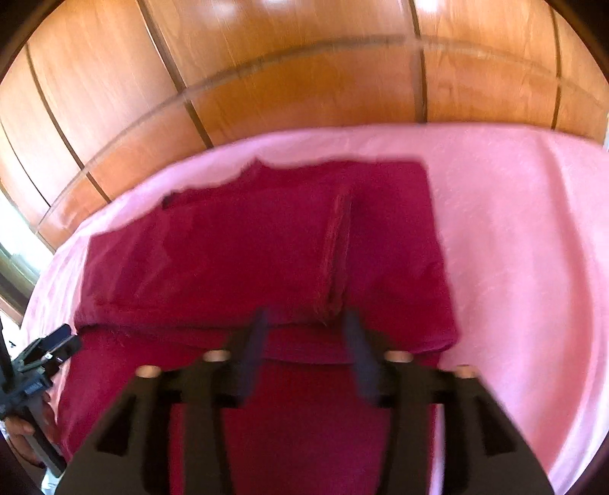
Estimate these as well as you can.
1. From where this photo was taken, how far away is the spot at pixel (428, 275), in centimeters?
12.5 centimeters
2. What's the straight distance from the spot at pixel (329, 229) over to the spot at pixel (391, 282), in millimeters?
52 millimeters
